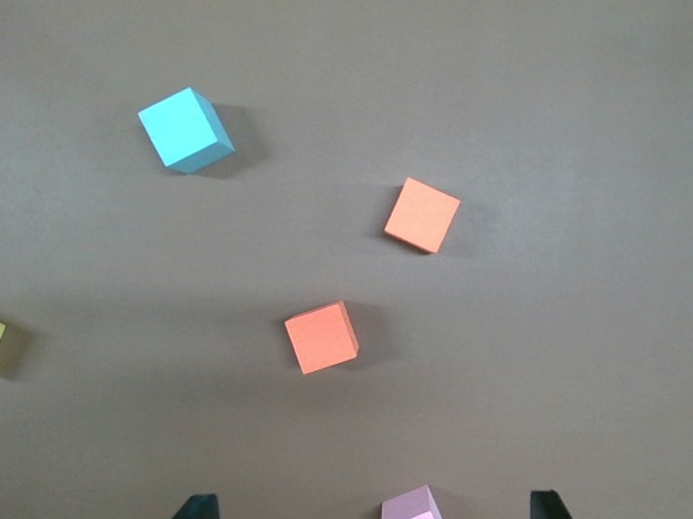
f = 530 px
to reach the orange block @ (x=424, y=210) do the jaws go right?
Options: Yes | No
Yes
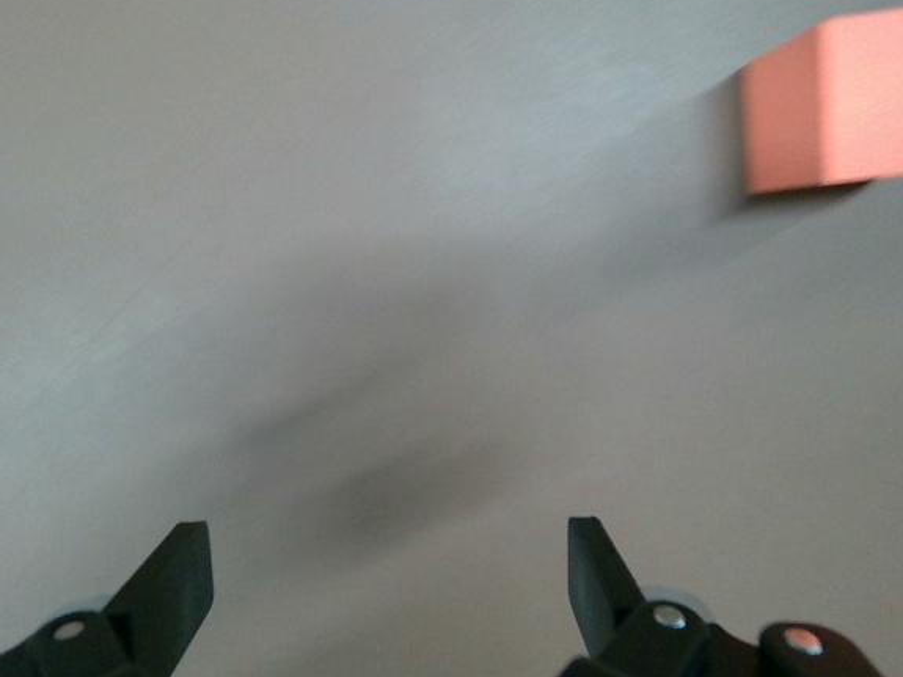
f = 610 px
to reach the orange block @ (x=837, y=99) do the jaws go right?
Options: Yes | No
Yes
